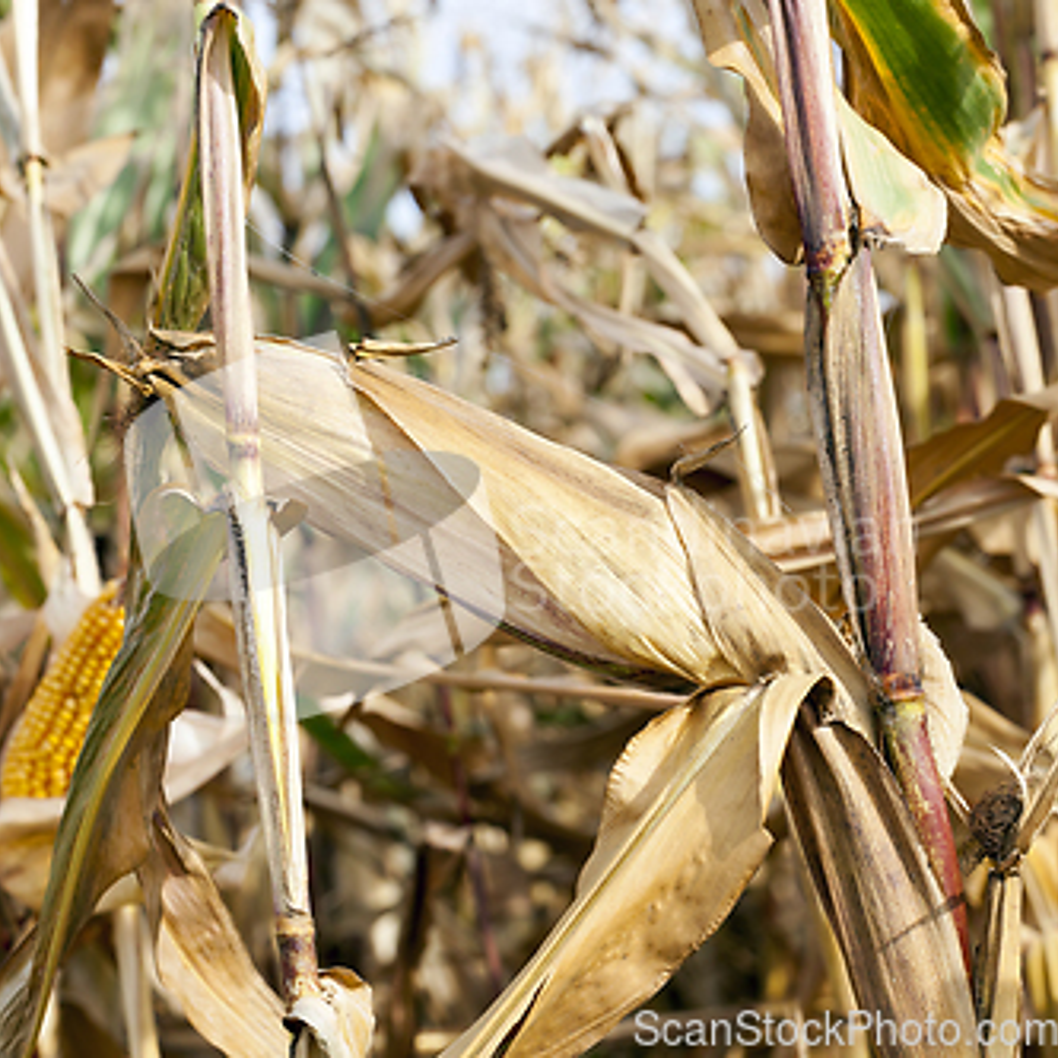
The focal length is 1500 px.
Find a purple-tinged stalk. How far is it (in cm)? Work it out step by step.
Position in the image: (255, 522)
Edge pixels: (208, 17), (293, 999)
Size in the image = √((293 − 208)² + (999 − 17)²) = 986 px
Real size ≈ 31.5 cm
Depth = focal length × real size / size in the image = 1500 × 31.5 / 986 = 47.9 cm
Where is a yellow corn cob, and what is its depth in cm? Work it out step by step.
Position in the image: (65, 703)
Edge pixels: (20, 795), (115, 583)
Size in the image = √((115 − 20)² + (795 − 583)²) = 232 px
Real size ≈ 10.5 cm
Depth = focal length × real size / size in the image = 1500 × 10.5 / 232 = 67.9 cm
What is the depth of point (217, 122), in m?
0.492
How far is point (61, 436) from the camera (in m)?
0.770
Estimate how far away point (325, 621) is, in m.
0.850
